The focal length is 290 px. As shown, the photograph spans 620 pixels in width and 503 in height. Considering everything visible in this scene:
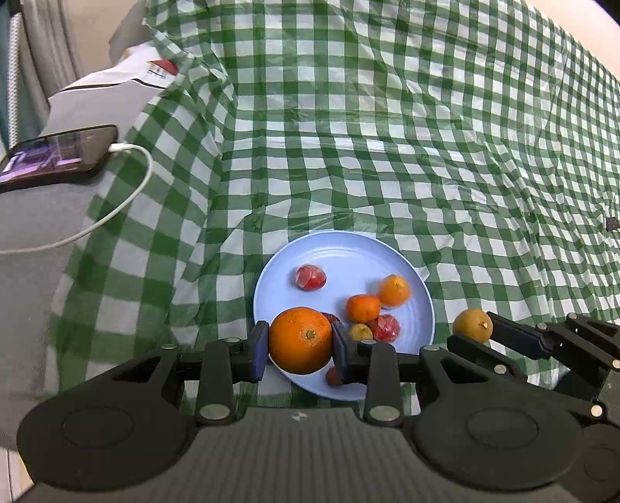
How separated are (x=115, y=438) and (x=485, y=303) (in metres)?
0.41

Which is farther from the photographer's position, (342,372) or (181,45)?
(181,45)

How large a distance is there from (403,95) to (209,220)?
469 mm

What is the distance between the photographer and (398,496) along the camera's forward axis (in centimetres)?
3.4

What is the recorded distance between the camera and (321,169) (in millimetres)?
453

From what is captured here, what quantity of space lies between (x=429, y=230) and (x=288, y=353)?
0.35m

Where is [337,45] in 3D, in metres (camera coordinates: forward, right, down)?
(0.454, 0.072, -0.420)

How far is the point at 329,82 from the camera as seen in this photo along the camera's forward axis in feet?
1.62

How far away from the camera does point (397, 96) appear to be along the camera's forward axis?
0.51 m

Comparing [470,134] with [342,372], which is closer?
[342,372]

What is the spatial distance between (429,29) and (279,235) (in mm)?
560

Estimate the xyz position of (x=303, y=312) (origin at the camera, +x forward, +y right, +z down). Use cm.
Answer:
(13.5, 0.1, 2.6)

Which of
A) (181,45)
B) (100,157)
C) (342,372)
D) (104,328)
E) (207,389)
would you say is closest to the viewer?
(207,389)

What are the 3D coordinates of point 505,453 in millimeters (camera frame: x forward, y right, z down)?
(36, 41, 39)

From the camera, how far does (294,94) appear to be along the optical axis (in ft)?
1.65

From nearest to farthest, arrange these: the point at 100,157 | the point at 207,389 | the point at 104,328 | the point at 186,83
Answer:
1. the point at 207,389
2. the point at 104,328
3. the point at 100,157
4. the point at 186,83

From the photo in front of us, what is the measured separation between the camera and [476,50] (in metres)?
0.45

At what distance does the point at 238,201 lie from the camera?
397 millimetres

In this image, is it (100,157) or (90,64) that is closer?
(100,157)

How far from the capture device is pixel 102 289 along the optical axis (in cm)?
19.0

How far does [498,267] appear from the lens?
0.38 m

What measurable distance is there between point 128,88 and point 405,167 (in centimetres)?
47.0

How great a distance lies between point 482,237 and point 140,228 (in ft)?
1.57
